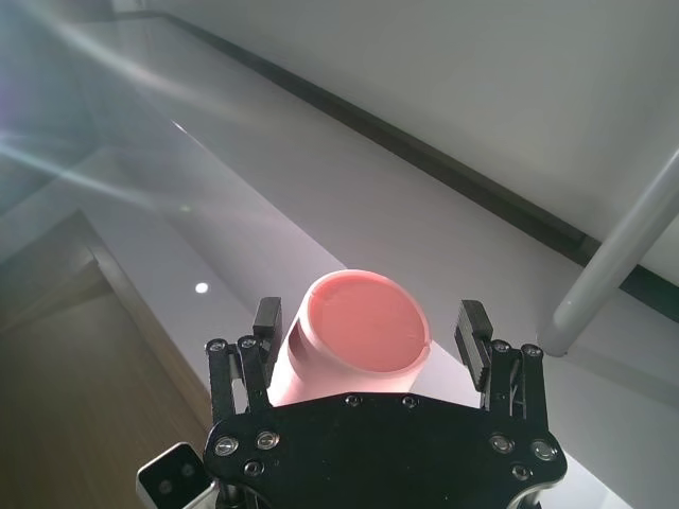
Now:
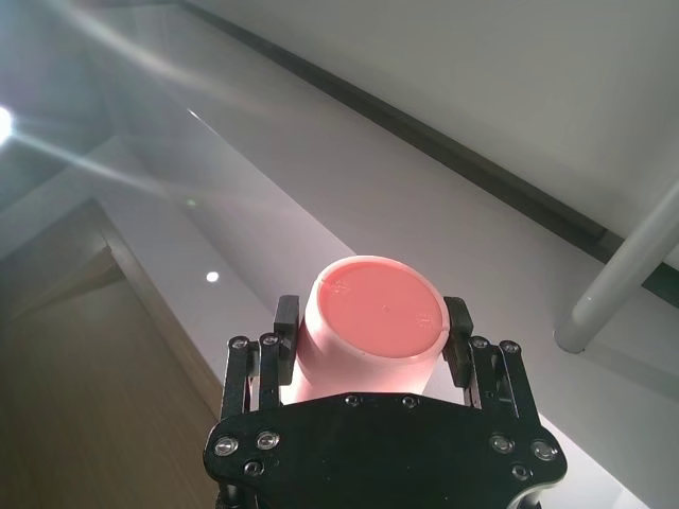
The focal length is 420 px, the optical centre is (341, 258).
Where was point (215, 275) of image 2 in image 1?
[205, 286]
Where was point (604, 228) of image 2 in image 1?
[583, 233]
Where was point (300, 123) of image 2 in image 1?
[286, 134]
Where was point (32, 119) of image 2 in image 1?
[19, 132]
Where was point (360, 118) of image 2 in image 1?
[345, 128]
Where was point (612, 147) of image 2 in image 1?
[589, 155]
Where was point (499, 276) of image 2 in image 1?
[483, 282]
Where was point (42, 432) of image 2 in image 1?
[27, 449]
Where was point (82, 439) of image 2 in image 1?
[68, 455]
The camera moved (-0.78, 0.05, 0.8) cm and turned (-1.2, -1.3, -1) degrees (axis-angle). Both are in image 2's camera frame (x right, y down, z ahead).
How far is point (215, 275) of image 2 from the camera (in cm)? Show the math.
Same point in image 1: (205, 286)
Lens distortion: small
Without the rotation = (205, 286) rotated by (1.2, 1.3, 1) degrees = (215, 275)
Parallax in x = 215 - 215 = 0 px, too small to triangulate
Depth ≈ 142.5 cm
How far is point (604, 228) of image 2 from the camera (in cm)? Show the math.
Same point in image 1: (583, 233)
Lens distortion: small
Without the rotation = (583, 233) rotated by (1.2, 1.3, 1) degrees = (597, 228)
Parallax in x = 597 - 604 = -7 px, too small to triangulate
Depth ≈ 80.8 cm
